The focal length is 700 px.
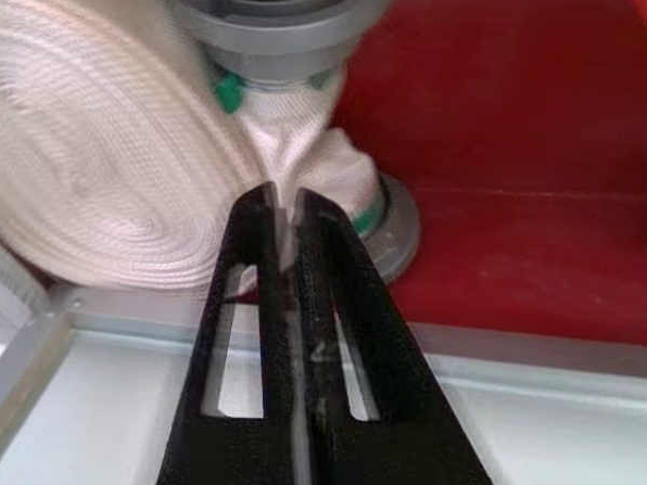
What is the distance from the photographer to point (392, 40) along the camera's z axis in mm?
440

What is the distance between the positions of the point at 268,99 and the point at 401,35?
120mm

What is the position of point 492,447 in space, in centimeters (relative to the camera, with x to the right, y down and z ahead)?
(9.2, 11.4, 40.8)

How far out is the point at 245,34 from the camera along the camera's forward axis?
0.304 metres

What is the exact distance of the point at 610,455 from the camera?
0.396 m

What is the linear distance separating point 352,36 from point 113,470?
283mm

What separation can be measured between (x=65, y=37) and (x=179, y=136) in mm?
79

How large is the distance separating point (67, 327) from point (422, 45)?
0.304 meters

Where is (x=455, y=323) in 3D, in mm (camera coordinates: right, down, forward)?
(89, 56, 506)

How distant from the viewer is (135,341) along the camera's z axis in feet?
1.565

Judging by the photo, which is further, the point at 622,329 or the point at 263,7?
the point at 622,329

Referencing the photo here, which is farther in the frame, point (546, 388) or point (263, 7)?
point (546, 388)

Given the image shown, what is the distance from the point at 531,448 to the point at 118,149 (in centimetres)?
27.9

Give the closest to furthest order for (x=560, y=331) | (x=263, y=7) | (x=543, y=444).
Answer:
(x=263, y=7)
(x=543, y=444)
(x=560, y=331)

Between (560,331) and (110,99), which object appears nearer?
(110,99)

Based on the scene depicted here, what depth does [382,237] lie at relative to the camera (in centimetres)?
49.7

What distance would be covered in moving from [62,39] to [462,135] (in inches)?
11.57

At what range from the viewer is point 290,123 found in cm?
37.1

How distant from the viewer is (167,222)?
424 mm

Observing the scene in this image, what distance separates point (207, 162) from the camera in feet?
1.223

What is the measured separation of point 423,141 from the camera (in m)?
0.517

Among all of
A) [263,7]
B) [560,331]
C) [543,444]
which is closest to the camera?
[263,7]

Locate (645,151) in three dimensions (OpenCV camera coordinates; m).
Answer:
(0.206, -0.059, 0.486)
